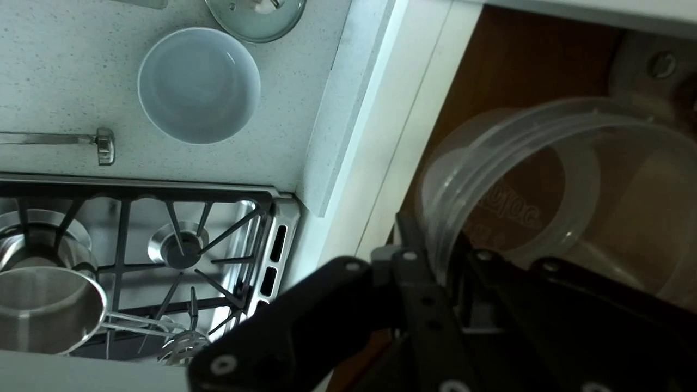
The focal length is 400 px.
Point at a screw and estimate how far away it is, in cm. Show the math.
Pixel: (662, 66)
Edge pixels: (659, 52), (664, 78)
Apparent size = √((664 − 659)² + (78 − 52)²) = 26 px
Actual size ≈ 1.4 cm
Depth = focal length × actual size / apparent size = 400 × 1.4 / 26 = 21.5 cm
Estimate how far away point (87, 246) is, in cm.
66.9
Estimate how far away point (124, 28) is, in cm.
56.8
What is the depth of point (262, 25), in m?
0.66
